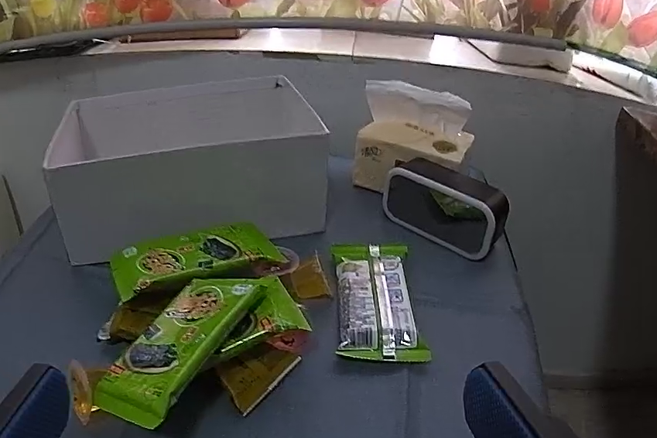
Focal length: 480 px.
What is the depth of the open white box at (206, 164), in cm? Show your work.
Actual size ≈ 28.3 cm
Endpoints: (46, 187), (329, 147)
Size in pixels = √((329 − 46)² + (187 − 147)²) = 286 px
Distance from the camera = focal length × actual size / size in pixels = 480 × 28.3 / 286 = 47.5 cm
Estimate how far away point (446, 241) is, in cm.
48.9
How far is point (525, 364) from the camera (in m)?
0.35
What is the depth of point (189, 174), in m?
0.46
